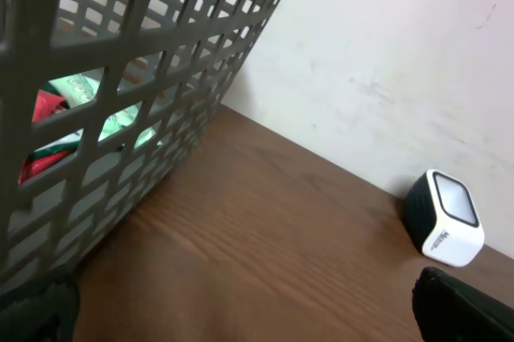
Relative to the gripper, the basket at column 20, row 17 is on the left.
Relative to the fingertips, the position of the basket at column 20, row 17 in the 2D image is higher.
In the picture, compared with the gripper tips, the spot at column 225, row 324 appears lower.
